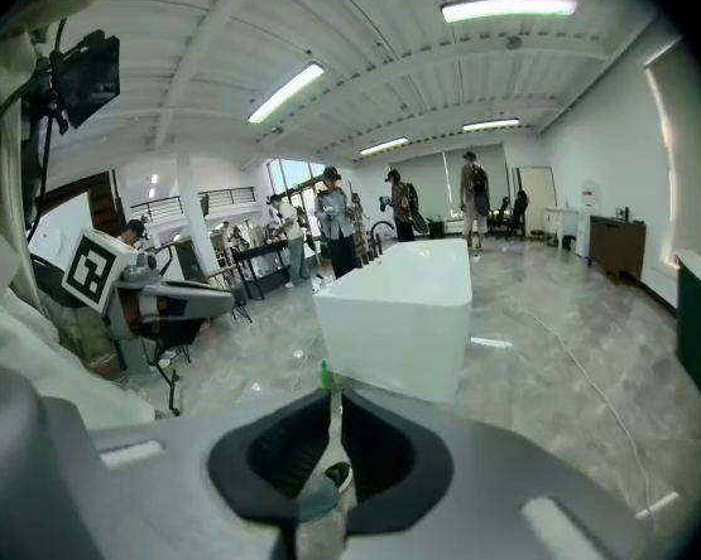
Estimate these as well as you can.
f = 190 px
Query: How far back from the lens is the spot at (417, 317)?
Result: 0.752 m
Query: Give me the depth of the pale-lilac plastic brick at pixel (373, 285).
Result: not in frame
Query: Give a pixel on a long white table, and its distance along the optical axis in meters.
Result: (401, 314), 0.790 m
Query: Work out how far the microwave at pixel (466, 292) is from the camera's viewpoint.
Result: not visible
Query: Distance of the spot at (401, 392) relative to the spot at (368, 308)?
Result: 0.521 m
